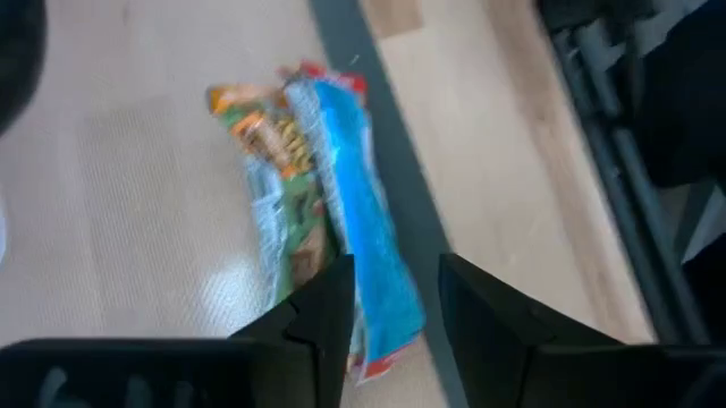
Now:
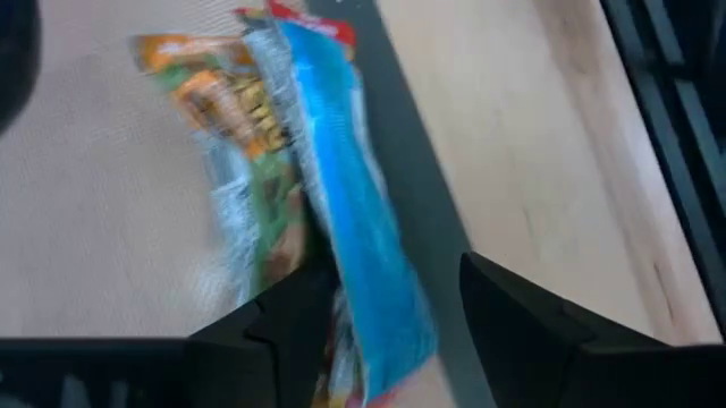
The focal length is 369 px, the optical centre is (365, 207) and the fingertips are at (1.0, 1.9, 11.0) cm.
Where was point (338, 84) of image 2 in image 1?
[353, 124]
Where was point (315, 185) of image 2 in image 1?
[334, 199]
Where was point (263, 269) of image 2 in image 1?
[291, 261]
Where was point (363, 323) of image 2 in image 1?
[367, 302]
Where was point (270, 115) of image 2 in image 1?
[301, 146]
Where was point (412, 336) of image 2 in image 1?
[403, 316]
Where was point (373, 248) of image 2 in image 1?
[375, 246]
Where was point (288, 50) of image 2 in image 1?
[316, 98]
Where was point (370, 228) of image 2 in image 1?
[373, 231]
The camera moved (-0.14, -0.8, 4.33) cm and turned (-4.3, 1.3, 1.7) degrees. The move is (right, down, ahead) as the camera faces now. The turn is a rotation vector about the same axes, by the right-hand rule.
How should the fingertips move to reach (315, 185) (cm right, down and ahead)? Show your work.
Match in image 1: (334, 199)
Lens distortion: small
Without the rotation = (334, 199) rotated by (4.3, -1.3, -1.7) degrees = (325, 172)
Shift in y = 172 - 185 = -13 px
Pixels from centre = 172 - 207 = -35 px
Depth = (focal length · move down - pixels from centre · move ahead) / shift = (369 · (-0.8) - (-35) · 4.33) / (-13) = (-295.2 - (-151.55)) / (-13) = -143.65 / (-13) = 11.1 cm
Right of the camera = (x - centre x) · depth / focal length = (315 - 365) · 11.1 / 369 = -1.5 cm
Down from the camera = (y - centre y) · depth / focal length = (185 - 207) · 11.1 / 369 = -0.7 cm
From the fingertips = (right, down, depth) - fingertips = (-1.5, -0.7, 11.1) - (1.0, 1.9, 11.0) = (-2.5, -2.6, 0.1) cm
Is that point where the fingertips would close? no
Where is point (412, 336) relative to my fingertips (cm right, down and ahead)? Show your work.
Match in image 1: (403, 316)
Lens distortion: small
Without the rotation = (403, 316) rotated by (4.3, -1.3, -1.7) degrees = (397, 285)
Shift in y = 285 - 336 = -51 px
Pixels from centre = 285 - 207 = 78 px
Depth = (focal length · move down - pixels from centre · move ahead) / shift = (369 · (-0.8) - 78 · 4.33) / (-51) = (-295.2 - 337.74) / (-51) = -632.94 / (-51) = 12.4 cm
Right of the camera = (x - centre x) · depth / focal length = (412 - 365) · 12.4 / 369 = 1.6 cm
Down from the camera = (y - centre y) · depth / focal length = (336 - 207) · 12.4 / 369 = 4.3 cm
From the fingertips = (right, down, depth) - fingertips = (1.6, 4.3, 12.4) - (1.0, 1.9, 11.0) = (0.6, 2.4, 1.4) cm
Is that point where the fingertips would close? no
